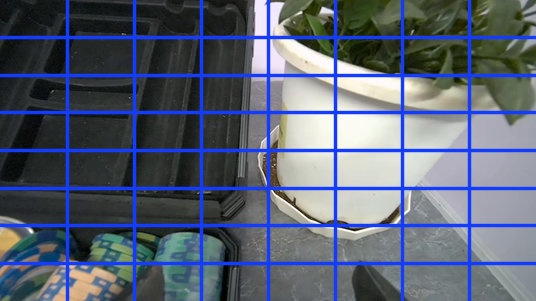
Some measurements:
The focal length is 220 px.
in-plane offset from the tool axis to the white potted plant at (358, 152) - 6.5 cm right and 2.5 cm up.
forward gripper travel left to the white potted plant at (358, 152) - 6.5 cm.
